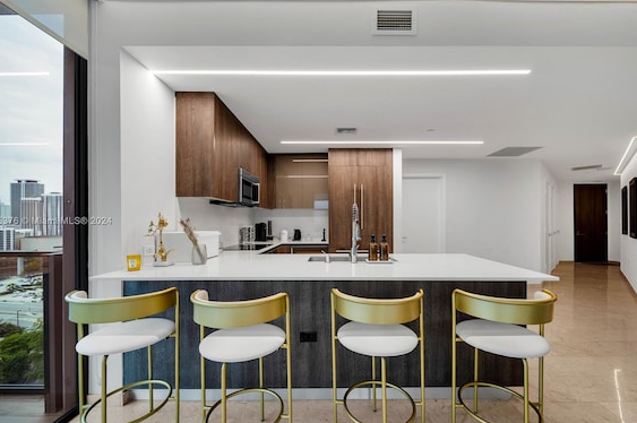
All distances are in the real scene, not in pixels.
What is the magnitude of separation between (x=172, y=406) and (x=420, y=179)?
5242mm

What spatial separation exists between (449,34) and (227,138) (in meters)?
2.15

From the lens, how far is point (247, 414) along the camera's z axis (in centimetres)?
198

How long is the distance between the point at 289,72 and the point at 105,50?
125cm

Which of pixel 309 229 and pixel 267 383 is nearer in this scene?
pixel 267 383

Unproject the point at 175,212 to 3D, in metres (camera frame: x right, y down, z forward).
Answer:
(-1.28, 0.01, 2.81)

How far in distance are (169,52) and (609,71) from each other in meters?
3.31

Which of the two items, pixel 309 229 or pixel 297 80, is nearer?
pixel 297 80

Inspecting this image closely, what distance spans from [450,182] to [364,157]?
2.16 m

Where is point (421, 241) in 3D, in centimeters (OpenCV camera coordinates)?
(202, 59, 588)

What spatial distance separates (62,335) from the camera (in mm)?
2054

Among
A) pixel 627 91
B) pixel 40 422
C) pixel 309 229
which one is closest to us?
pixel 40 422

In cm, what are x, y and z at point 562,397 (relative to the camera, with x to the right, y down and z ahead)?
(174, 132, 207)

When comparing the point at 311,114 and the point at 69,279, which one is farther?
the point at 311,114

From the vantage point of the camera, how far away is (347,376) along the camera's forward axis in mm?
2080

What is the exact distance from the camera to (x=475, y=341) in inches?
61.6

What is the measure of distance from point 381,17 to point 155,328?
2.38 m

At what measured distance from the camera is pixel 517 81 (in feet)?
8.24

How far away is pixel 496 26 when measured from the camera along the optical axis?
6.65 ft

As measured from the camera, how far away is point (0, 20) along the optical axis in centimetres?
171

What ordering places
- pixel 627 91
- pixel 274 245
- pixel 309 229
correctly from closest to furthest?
1. pixel 627 91
2. pixel 274 245
3. pixel 309 229

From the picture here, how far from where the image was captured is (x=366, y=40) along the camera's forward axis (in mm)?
2085

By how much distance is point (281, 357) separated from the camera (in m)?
2.10
